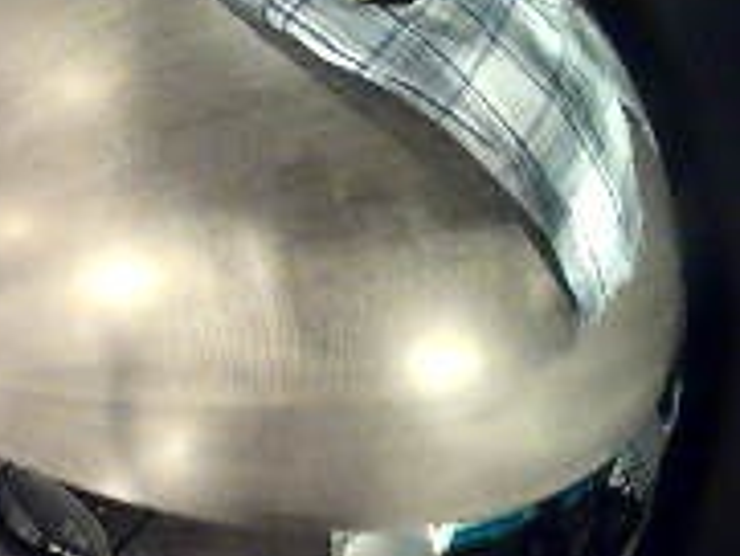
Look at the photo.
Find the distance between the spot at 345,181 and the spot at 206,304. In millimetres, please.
roughly 82 millimetres
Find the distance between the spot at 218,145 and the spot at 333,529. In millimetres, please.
roughly 229 millimetres
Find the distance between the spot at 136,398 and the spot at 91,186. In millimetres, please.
roughly 127 millimetres
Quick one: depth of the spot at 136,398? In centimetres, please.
roughly 13.2 centimetres
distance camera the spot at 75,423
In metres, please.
roughly 0.126 metres
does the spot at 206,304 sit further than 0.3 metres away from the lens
no
